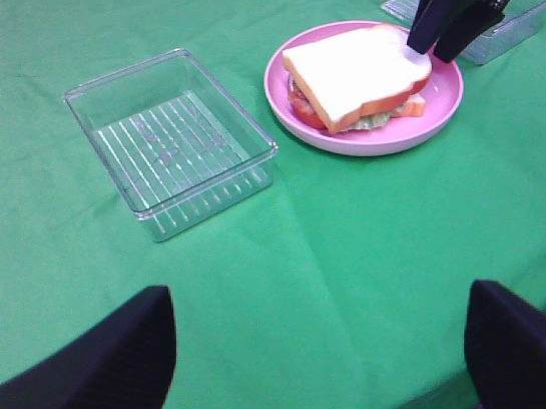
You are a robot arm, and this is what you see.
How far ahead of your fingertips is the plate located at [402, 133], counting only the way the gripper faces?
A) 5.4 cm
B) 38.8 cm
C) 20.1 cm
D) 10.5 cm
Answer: B
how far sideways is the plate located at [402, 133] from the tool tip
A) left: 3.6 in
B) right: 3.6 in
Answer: B
